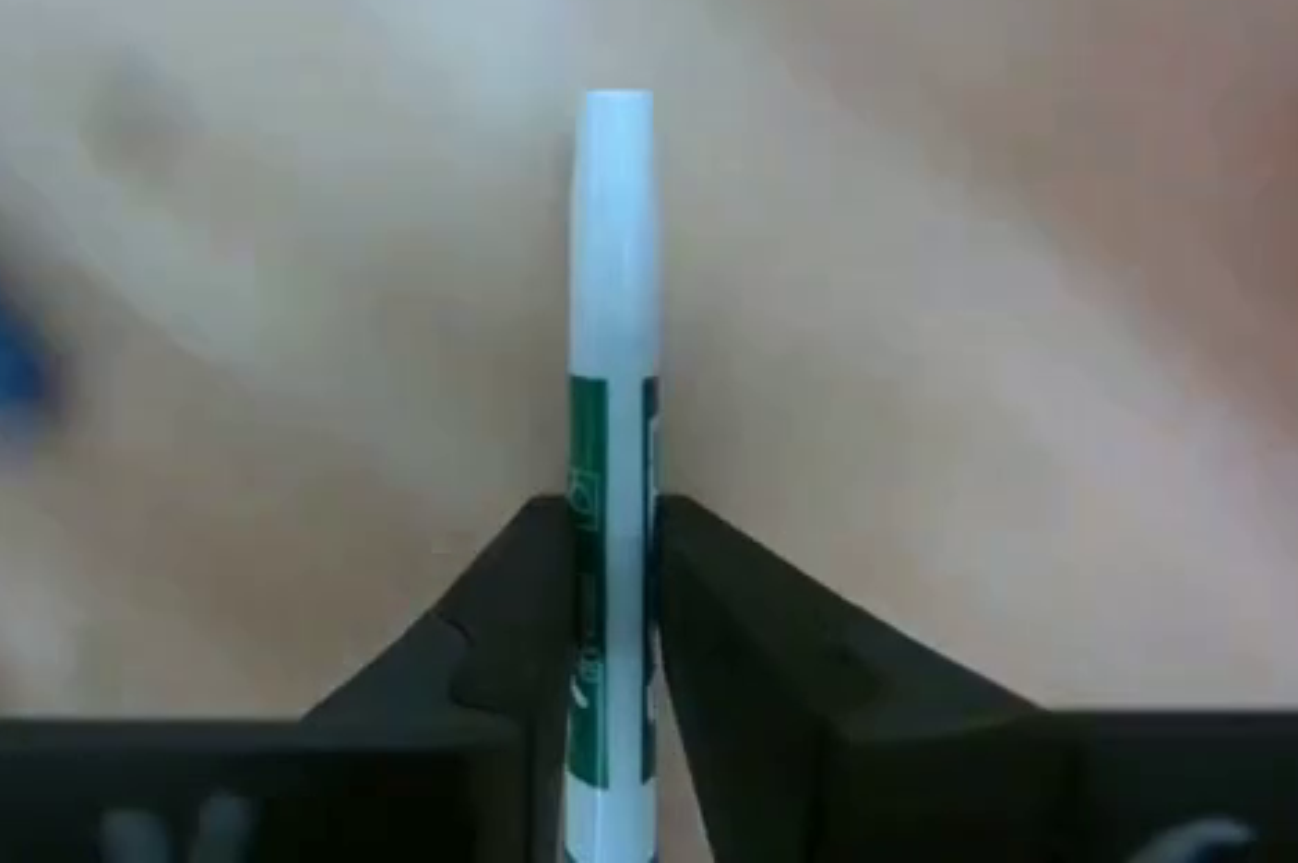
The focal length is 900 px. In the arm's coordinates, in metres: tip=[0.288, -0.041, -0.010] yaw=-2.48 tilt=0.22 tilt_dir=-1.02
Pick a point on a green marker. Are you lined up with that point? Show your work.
Green marker: pixel (610, 394)
Going straight down, the gripper lands at: (608, 521)
Gap right in the picture ≈ -0.001 m
Gap up in the picture ≈ 0.016 m
Picture right, in the arm's axes = (cos(yaw), sin(yaw)) = (cos(-2.48), sin(-2.48)) = (-0.789, -0.614)
Picture up, in the arm's axes = (-sin(yaw), cos(yaw)) = (0.614, -0.789)
Move = gap right × picture right + gap up × picture up = -0.001 × (-0.789, -0.614) + 0.016 × (0.614, -0.789) = (0.011, -0.012) m
New position = tip + move = (0.288, -0.041) + (0.011, -0.012) = (0.299, -0.053) m
Length of the move = √(0.011² + (-0.012)²) = 0.016 m
Lined up (within 0.02 m)? 0.016 < 0.02, so yes
